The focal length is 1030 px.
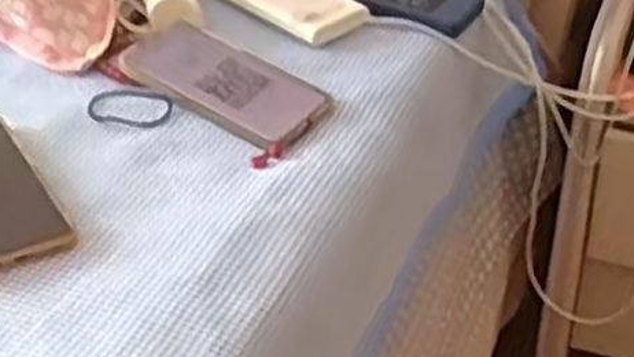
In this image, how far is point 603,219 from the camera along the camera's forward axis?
1.016m

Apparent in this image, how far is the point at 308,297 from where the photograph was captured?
0.669 meters

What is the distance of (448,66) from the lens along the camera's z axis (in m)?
0.899

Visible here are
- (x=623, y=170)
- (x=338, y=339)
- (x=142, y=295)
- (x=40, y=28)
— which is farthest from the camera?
(x=623, y=170)

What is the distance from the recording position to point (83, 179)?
714 mm

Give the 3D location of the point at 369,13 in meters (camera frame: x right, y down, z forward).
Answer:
(0.046, -0.143, 0.902)

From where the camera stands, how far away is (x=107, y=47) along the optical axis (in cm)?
84.9

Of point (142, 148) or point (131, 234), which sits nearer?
point (131, 234)

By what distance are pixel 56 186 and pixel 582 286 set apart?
0.582 metres

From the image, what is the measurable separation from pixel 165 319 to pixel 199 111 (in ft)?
0.734

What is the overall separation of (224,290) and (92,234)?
9.9cm

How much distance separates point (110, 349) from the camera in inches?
23.12

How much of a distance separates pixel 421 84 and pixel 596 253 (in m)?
0.317

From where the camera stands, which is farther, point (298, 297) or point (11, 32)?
point (11, 32)

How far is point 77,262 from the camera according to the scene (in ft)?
2.124

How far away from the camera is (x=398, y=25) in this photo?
90.0cm

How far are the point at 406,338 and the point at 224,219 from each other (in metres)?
0.219

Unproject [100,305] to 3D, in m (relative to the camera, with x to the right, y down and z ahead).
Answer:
(-0.130, 0.076, 0.616)

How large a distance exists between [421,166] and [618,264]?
0.310m

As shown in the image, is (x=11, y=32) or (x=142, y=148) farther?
(x=11, y=32)

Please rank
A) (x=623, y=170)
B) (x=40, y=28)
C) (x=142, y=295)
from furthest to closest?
(x=623, y=170)
(x=40, y=28)
(x=142, y=295)

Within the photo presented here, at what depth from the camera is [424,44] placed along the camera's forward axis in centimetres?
88.4

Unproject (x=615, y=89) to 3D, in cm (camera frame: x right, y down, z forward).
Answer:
(28.1, -8.3, 97.3)
